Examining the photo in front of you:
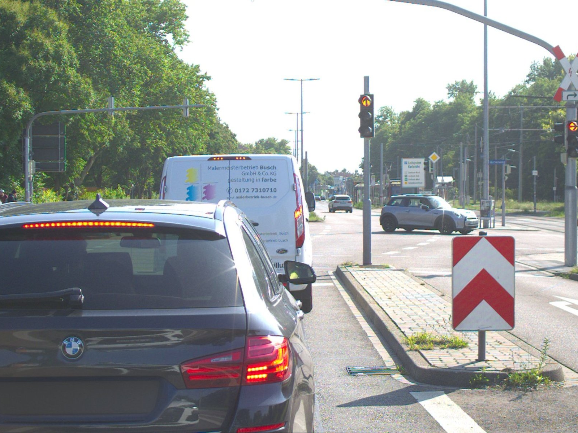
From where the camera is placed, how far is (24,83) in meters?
56.0

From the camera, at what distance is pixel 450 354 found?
10.5m

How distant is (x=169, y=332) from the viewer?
4.51 m

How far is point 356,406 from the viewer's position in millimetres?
8868

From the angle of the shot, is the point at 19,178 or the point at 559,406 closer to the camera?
the point at 559,406

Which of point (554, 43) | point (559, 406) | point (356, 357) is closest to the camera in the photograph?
point (559, 406)

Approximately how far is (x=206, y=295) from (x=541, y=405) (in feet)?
16.0

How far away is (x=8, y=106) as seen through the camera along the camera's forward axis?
55118 mm

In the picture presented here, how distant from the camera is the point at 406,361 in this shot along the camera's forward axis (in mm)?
11145

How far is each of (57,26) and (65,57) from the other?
1.54 meters

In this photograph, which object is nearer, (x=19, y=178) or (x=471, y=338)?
(x=471, y=338)

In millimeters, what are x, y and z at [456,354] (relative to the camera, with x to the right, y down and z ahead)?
(1351, 1105, 10004)

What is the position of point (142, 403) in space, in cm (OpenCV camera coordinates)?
(-55, 70, 466)

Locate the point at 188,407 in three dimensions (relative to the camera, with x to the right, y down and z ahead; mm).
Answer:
(-371, 700, 4565)

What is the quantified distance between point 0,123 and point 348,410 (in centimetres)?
5761

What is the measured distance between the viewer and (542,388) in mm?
9395

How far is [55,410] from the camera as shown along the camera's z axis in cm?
458

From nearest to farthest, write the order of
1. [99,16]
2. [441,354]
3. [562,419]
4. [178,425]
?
[178,425], [562,419], [441,354], [99,16]

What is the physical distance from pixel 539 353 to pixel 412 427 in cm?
283

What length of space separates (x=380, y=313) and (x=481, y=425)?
22.2 ft

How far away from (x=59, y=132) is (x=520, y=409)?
5730 centimetres

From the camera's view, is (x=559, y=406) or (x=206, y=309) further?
(x=559, y=406)

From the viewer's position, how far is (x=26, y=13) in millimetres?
58007
